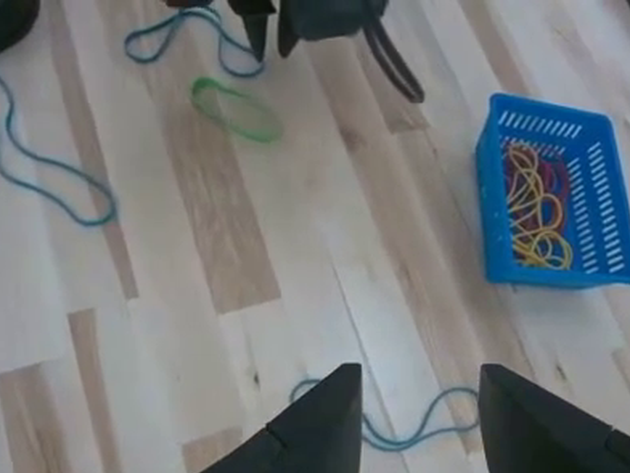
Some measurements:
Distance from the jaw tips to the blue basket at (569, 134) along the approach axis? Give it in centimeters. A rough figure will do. 37
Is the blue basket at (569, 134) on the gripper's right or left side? right
